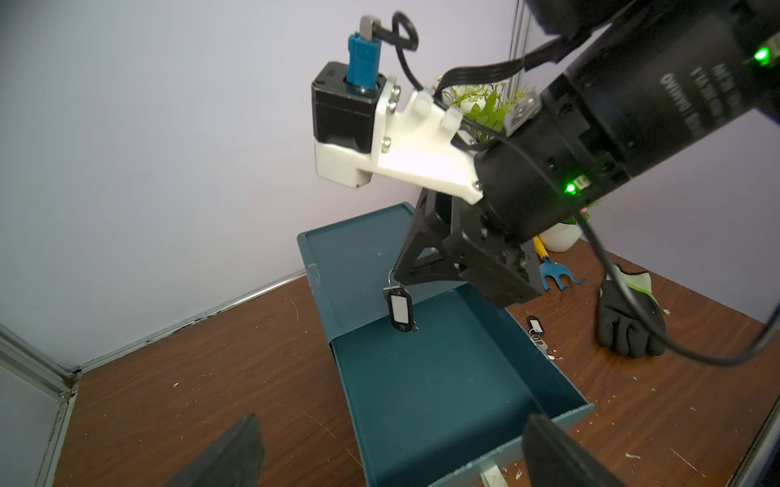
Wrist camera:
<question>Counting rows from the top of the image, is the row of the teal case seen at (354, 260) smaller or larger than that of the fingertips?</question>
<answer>Smaller.</answer>
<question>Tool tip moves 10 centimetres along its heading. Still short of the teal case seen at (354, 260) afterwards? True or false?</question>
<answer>True.</answer>
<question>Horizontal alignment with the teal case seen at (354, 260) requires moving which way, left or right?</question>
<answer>Left.</answer>
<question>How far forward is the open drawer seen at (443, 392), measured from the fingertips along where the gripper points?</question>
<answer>About 13.9 centimetres.</answer>
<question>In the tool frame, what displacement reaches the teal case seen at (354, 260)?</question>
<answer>Left: 4.4 centimetres, down: 6.0 centimetres, forward: 24.0 centimetres.</answer>
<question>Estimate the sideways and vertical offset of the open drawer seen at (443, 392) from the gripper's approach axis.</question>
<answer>Right: 5.6 centimetres, down: 15.5 centimetres.</answer>
